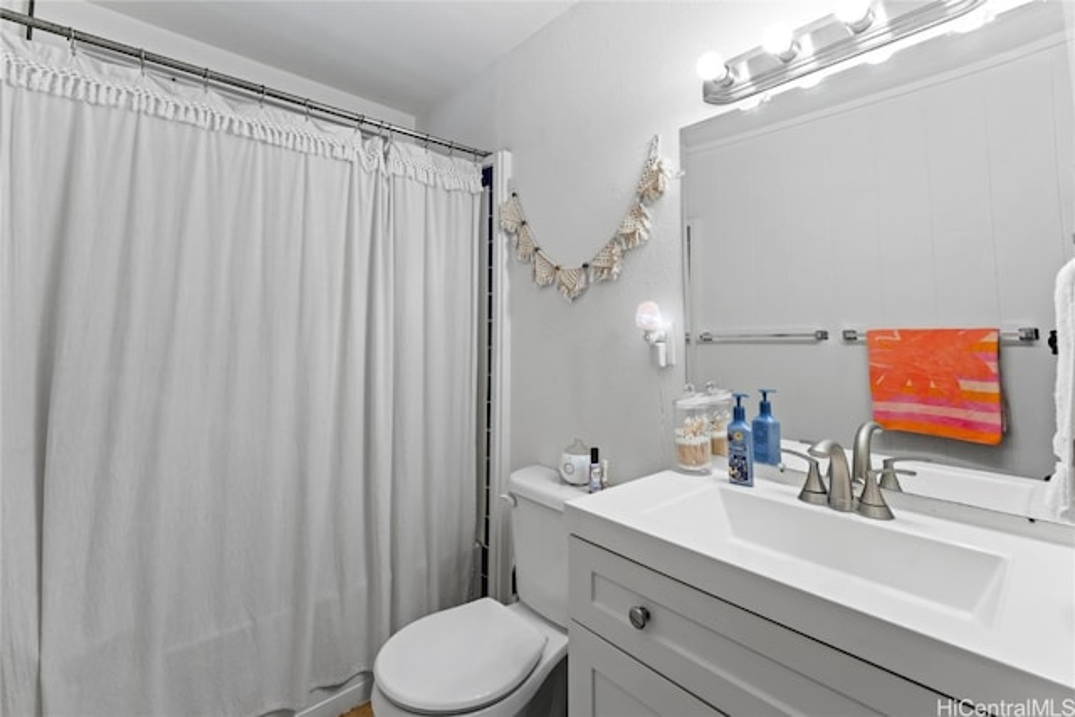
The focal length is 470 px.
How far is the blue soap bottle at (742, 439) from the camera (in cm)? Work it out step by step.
Endpoints: (740, 393), (740, 485)
Physical size ≈ 22.2 cm
Apparent size = 485 - 393 = 92 px
Depth = focal length · physical size / apparent size = 470 · 22.2 / 92 = 113.4 cm
